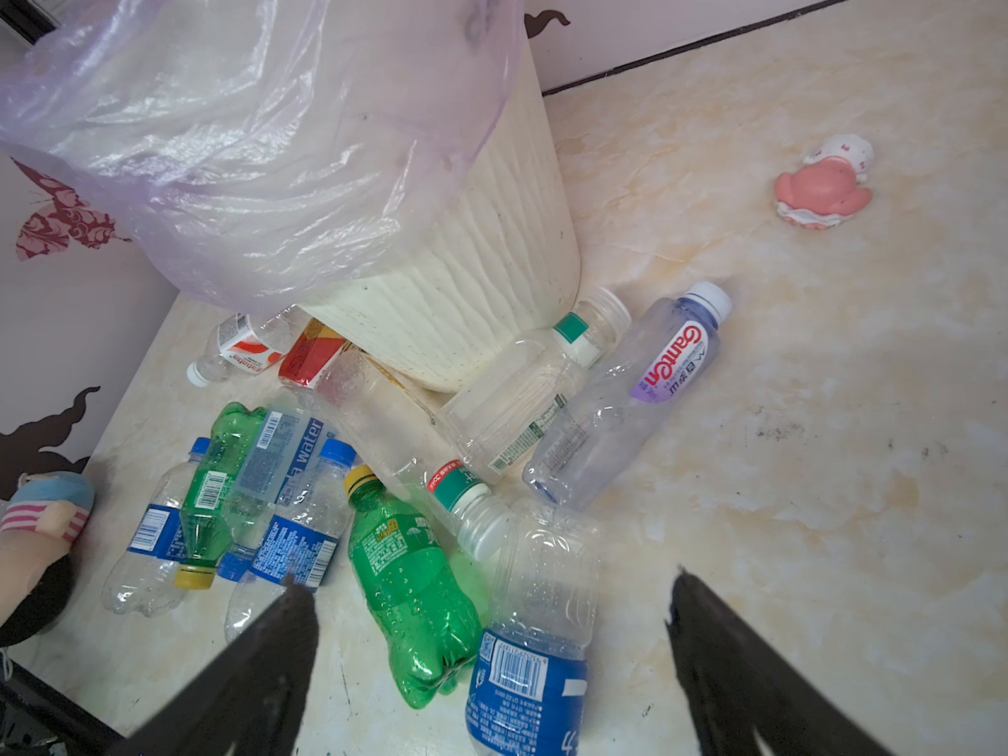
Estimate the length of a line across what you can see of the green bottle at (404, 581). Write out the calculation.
True size: about 5.8 cm
Opposite edges: (365, 596), (449, 566)
Size in the image = sqrt((449 - 365)^2 + (596 - 566)^2) = 89 px
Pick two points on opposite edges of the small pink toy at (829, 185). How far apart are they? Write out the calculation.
True size: about 5.5 cm
Opposite edges: (807, 156), (851, 215)
Size in the image = sqrt((851 - 807)^2 + (215 - 156)^2) = 74 px
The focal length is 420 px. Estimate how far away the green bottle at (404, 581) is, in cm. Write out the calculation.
Depth = focal length * true size / size in the image = 420 * 5.8 / 89 = 27.4 cm
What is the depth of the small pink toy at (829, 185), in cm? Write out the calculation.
Depth = focal length * true size / size in the image = 420 * 5.5 / 74 = 31.2 cm
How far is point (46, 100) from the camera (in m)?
0.146
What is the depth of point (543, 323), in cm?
35.2
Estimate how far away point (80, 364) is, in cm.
65.6
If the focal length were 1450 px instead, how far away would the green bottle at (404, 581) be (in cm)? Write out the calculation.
Depth = focal length * true size / size in the image = 1450 * 5.8 / 89 = 94.5 cm
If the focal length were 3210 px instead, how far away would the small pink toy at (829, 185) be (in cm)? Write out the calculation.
Depth = focal length * true size / size in the image = 3210 * 5.5 / 74 = 238.6 cm
